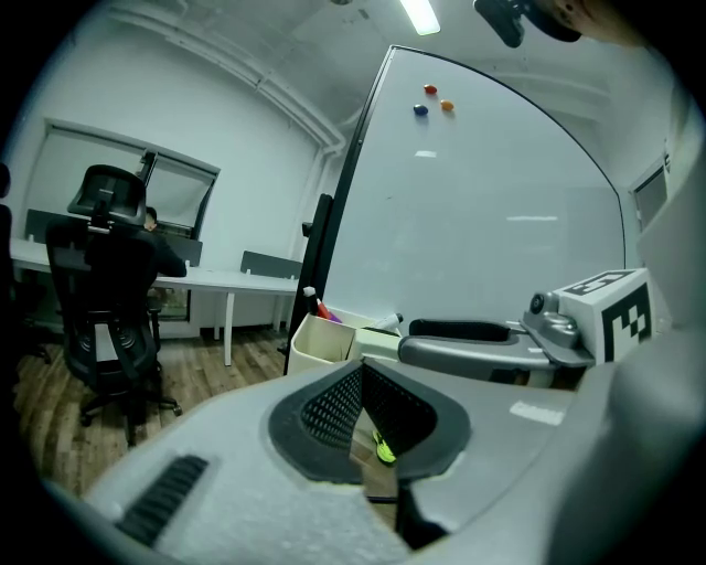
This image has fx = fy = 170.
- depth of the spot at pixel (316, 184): 2.17 meters
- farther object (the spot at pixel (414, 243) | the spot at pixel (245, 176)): the spot at pixel (245, 176)
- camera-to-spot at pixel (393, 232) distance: 0.24 meters
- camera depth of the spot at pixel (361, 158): 0.24 meters
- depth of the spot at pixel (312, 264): 0.24 meters
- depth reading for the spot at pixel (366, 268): 0.25 meters
